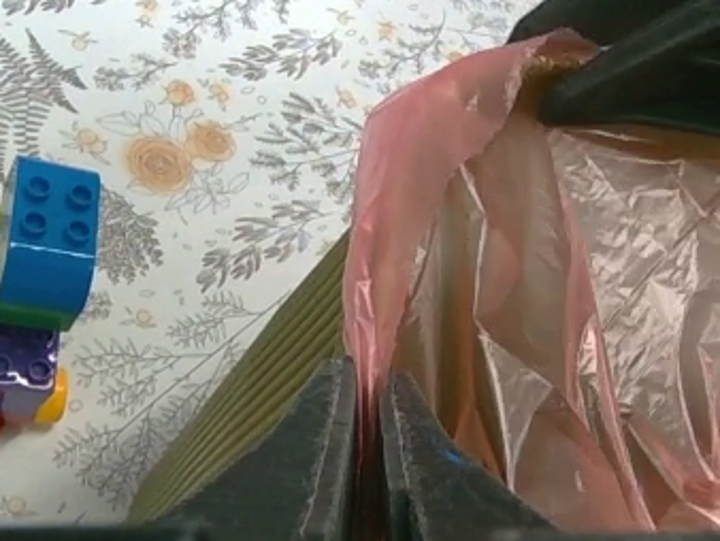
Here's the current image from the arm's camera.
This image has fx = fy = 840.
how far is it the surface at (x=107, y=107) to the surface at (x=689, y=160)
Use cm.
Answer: 37.3 cm or so.
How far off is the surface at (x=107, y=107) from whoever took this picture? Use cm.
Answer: It's 50.4 cm away.
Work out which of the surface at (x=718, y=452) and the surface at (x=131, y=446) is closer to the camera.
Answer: The surface at (x=718, y=452).
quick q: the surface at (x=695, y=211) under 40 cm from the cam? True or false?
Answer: True.
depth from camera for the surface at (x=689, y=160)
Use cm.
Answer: Estimated at 22.8 cm.
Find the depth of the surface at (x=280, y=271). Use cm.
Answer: Approximately 51.4 cm.
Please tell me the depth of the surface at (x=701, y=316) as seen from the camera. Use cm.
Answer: Close to 21.0 cm.
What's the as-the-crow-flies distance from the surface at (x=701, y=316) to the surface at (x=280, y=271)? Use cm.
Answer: That's roughly 33.3 cm.
